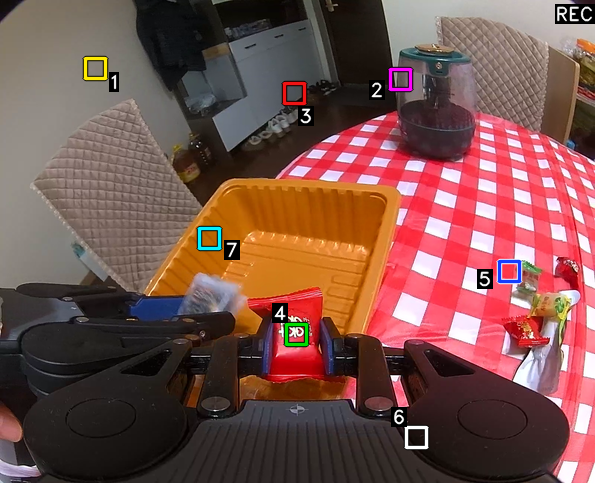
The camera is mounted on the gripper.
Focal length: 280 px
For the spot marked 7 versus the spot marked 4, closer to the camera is the spot marked 4.
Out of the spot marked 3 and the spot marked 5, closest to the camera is the spot marked 5.
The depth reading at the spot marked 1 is 114.6cm.
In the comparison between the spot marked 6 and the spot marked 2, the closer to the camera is the spot marked 6.
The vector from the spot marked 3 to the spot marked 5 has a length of 273.4cm.
